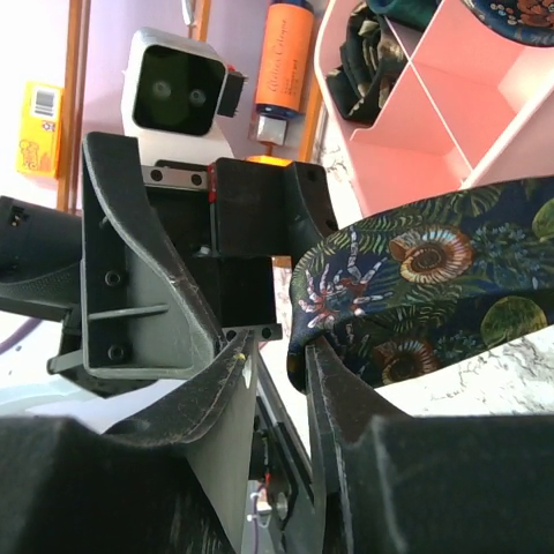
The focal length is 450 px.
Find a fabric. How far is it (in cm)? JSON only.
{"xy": [432, 282], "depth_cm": 13.8}
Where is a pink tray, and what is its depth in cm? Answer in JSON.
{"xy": [484, 109], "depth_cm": 25.1}
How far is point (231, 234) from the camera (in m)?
0.223
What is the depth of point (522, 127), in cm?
16.0
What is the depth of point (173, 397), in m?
0.091
